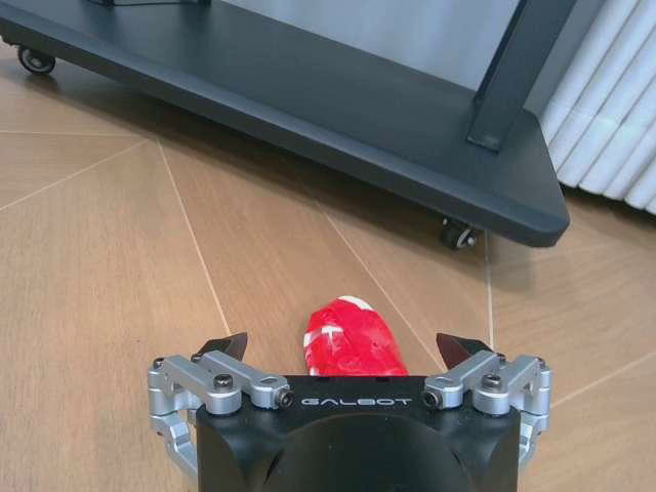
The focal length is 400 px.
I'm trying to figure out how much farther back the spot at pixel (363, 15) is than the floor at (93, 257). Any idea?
around 42 cm
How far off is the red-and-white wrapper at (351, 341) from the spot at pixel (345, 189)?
around 26 cm
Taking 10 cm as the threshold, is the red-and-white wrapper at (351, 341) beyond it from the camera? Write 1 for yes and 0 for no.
1
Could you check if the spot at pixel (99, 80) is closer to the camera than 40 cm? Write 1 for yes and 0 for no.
0
